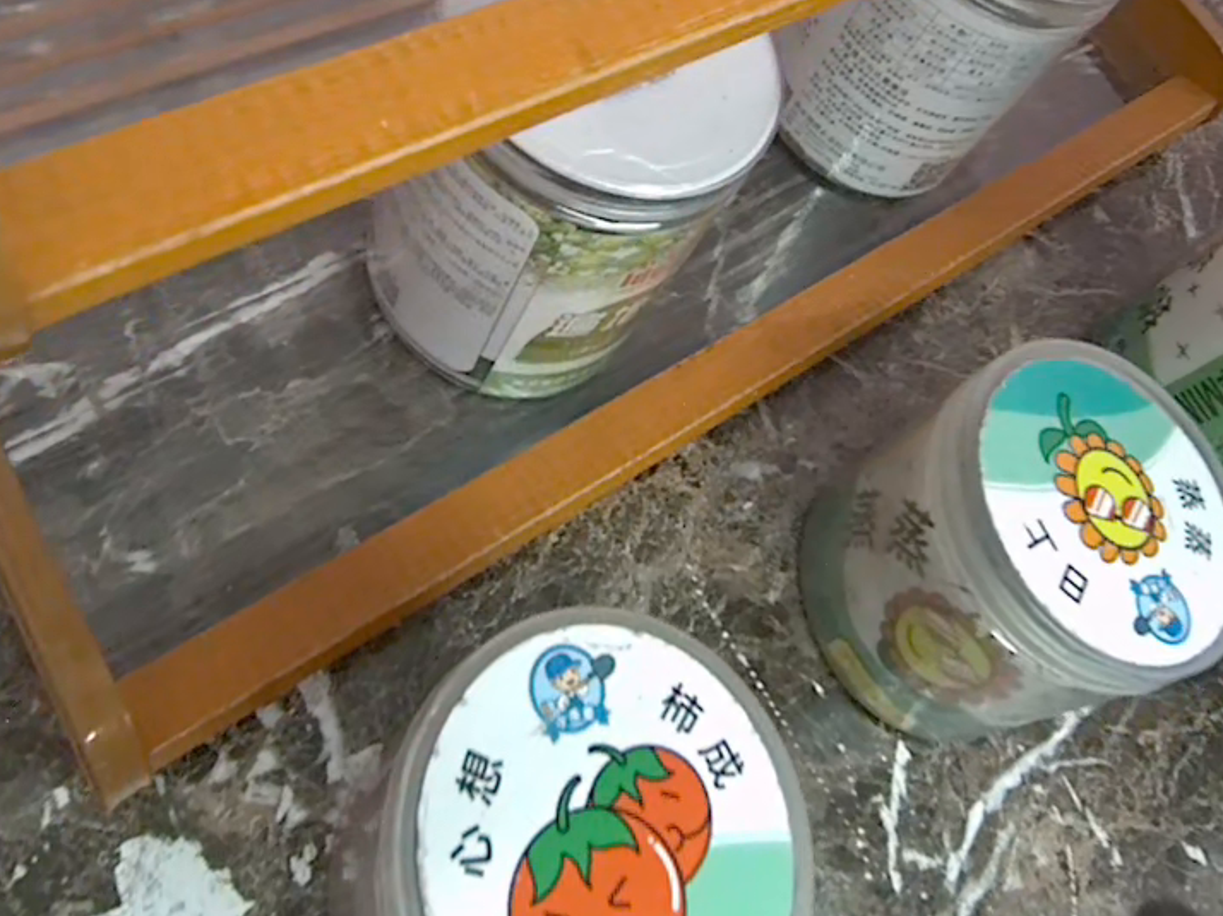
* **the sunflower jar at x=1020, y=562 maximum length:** 116 millimetres.
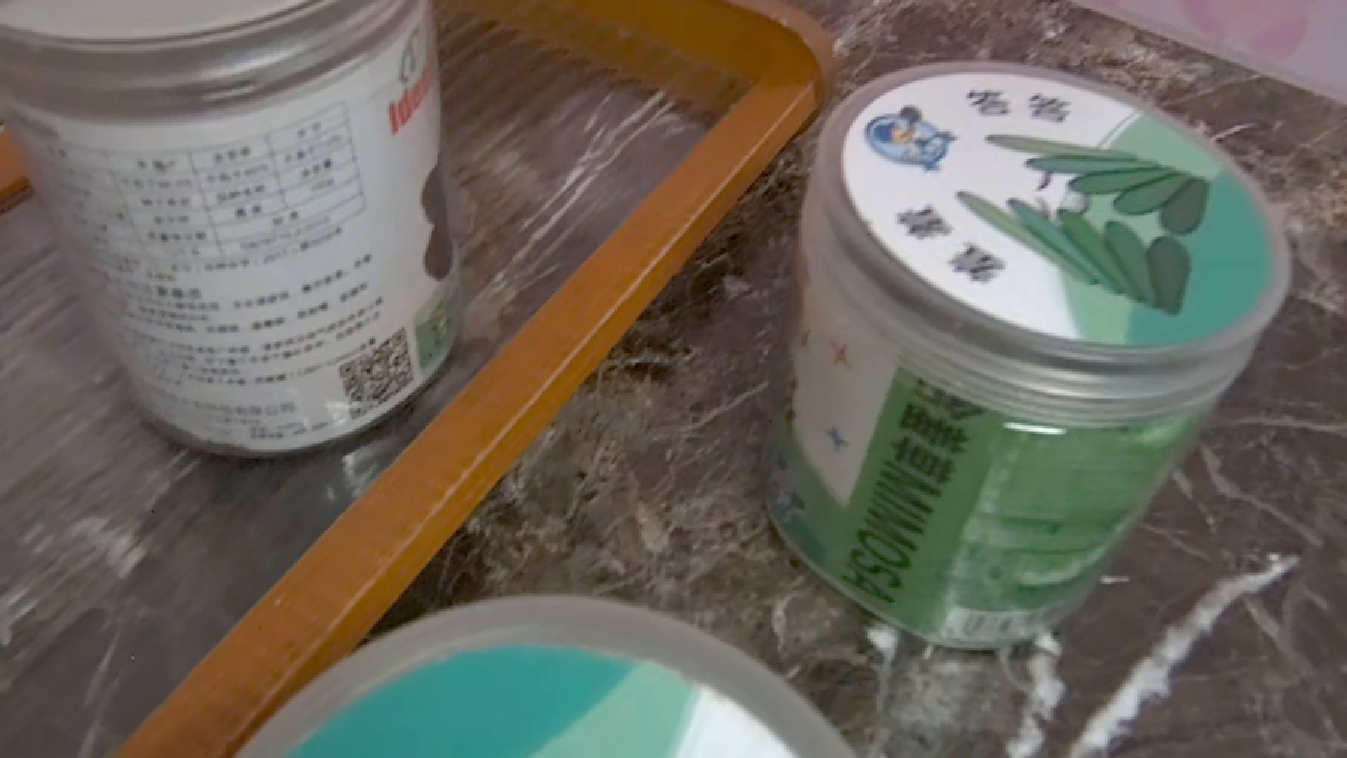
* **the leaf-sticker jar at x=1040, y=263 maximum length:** 112 millimetres.
